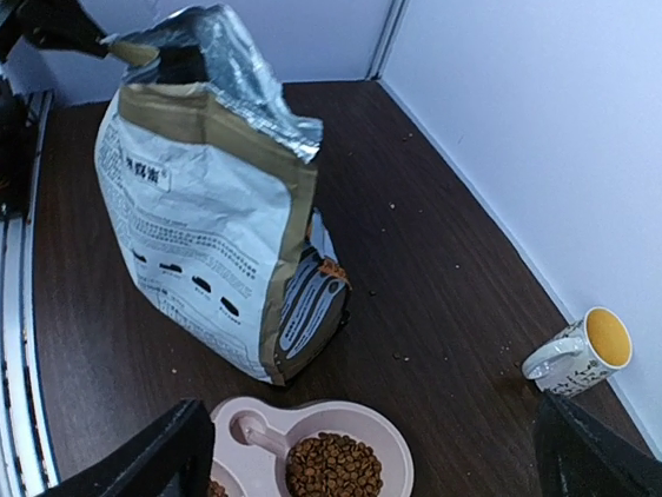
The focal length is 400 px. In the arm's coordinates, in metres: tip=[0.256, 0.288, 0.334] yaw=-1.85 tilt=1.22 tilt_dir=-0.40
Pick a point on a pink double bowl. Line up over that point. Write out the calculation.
Pink double bowl: at (256, 432)
Where the gripper would land: (270, 496)
Error right in the picture ≈ -0.021 m
Error up in the picture ≈ 0.055 m
Picture right, in the arm's axes = (cos(yaw), sin(yaw)) = (cos(-1.85), sin(-1.85)) = (-0.276, -0.961)
Picture up, in the arm's axes = (-sin(yaw), cos(yaw)) = (0.961, -0.276)
Move = error right · picture right + error up · picture up = -0.021 · (-0.276, -0.961) + 0.055 · (0.961, -0.276) = (0.059, 0.005) m
Target = tip + move = (0.256, 0.288) + (0.059, 0.005) = (0.315, 0.293) m
Length of the move = √(0.059² + 0.005²) = 0.059 m
Lined up to begin with (within 0.02 m)? 0.059 ≥ 0.02, so no
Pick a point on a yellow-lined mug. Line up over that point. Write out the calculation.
Yellow-lined mug: at (580, 360)
Where the gripper would land: (270, 496)
Error right in the picture ≈ 0.329 m
Error up in the picture ≈ 0.133 m
Picture right, in the arm's axes = (cos(yaw), sin(yaw)) = (cos(-1.85), sin(-1.85)) = (-0.276, -0.961)
Picture up, in the arm's axes = (-sin(yaw), cos(yaw)) = (0.961, -0.276)
Move = error right · picture right + error up · picture up = 0.329 · (-0.276, -0.961) + 0.133 · (0.961, -0.276) = (0.037, -0.353) m
Target = tip + move = (0.256, 0.288) + (0.037, -0.353) = (0.293, -0.065) m
Length of the move = √(0.037² + (-0.353)²) = 0.355 m
Lined up to begin with (within 0.02 m)? 0.355 ≥ 0.02, so no
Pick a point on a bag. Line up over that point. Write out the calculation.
Bag: at (205, 166)
Where the gripper would land: (270, 496)
Error right in the picture ≈ -0.076 m
Error up in the picture ≈ 0.131 m
Picture right, in the arm's axes = (cos(yaw), sin(yaw)) = (cos(-1.85), sin(-1.85)) = (-0.276, -0.961)
Picture up, in the arm's axes = (-sin(yaw), cos(yaw)) = (0.961, -0.276)
Move = error right · picture right + error up · picture up = -0.076 · (-0.276, -0.961) + 0.131 · (0.961, -0.276) = (0.147, 0.037) m
Target = tip + move = (0.256, 0.288) + (0.147, 0.037) = (0.403, 0.325) m
Length of the move = √(0.147² + 0.037²) = 0.152 m
Lined up to begin with (within 0.02 m)? 0.152 ≥ 0.02, so no
